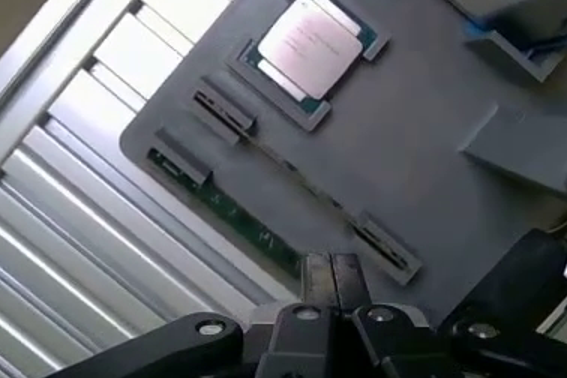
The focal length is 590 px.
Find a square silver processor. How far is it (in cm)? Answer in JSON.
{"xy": [309, 47], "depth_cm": 29.7}
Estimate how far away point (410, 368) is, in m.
0.086
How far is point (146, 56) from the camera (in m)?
0.320
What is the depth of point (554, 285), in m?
0.243
